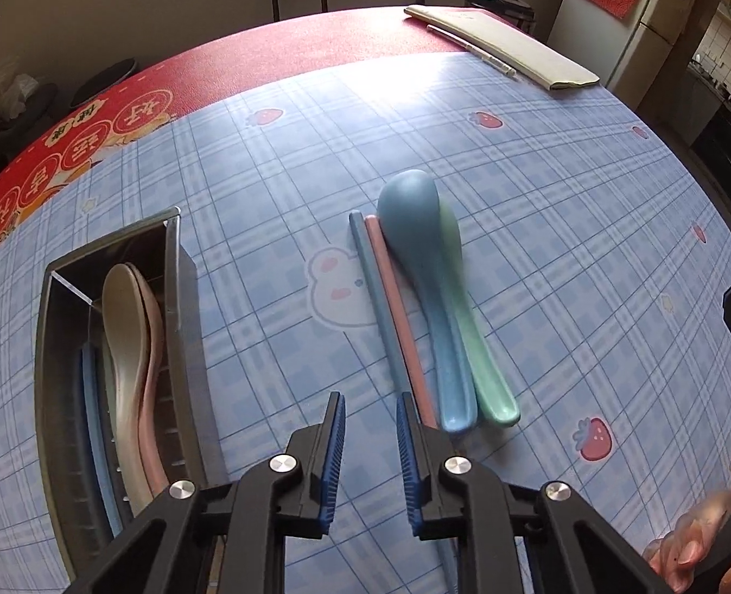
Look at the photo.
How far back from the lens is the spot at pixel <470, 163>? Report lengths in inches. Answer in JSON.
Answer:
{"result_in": 8.5}
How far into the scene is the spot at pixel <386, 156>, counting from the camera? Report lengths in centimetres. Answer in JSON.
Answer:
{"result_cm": 21.3}
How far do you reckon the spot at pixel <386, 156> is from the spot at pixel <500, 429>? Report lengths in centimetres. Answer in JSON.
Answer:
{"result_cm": 18.1}
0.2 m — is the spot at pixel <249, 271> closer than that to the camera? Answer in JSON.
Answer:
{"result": true}
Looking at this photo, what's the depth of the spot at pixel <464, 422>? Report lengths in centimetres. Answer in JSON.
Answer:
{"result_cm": 12.8}
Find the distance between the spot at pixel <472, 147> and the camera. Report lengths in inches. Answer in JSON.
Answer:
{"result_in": 8.8}
